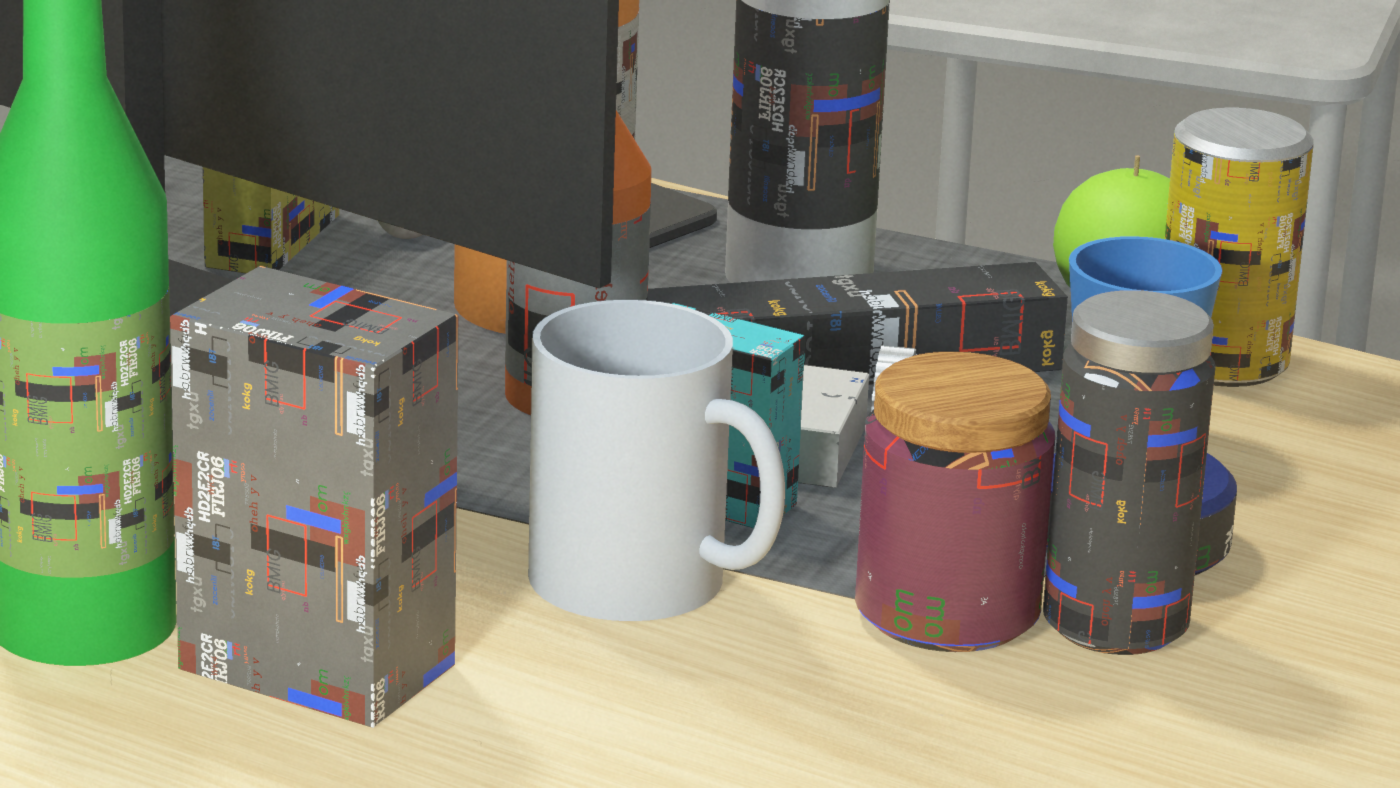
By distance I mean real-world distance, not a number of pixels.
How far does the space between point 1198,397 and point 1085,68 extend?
4.935 ft

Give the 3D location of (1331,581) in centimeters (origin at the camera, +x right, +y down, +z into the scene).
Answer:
(27.3, 8.1, 163.0)

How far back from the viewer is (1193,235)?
1.791 meters

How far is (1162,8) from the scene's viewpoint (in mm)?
3072

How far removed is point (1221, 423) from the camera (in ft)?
5.838

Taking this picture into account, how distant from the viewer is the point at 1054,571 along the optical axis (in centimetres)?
156.1

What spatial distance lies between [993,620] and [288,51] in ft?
1.351

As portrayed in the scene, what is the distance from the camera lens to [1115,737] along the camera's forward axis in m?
1.496

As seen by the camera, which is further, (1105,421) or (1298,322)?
(1298,322)

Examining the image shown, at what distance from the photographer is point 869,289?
5.935 feet

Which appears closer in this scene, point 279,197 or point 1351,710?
point 1351,710

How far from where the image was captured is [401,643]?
1.485 metres

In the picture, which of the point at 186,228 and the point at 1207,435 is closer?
the point at 1207,435

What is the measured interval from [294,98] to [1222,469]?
44.3 centimetres

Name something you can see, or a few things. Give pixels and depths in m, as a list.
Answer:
- jar [1129,471]: 1.520 m

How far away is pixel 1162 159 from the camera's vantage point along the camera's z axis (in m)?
4.081

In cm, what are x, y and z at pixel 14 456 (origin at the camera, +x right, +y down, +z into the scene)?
(-27.1, 2.5, 148.7)

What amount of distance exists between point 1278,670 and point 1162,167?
2.544 metres
